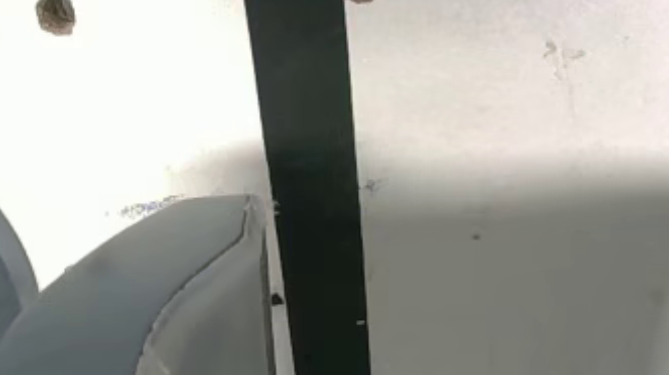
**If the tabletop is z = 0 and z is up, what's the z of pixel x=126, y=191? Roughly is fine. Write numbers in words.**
Zero millimetres

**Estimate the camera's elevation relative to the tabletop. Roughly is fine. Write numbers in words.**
One hundred sixty-four millimetres

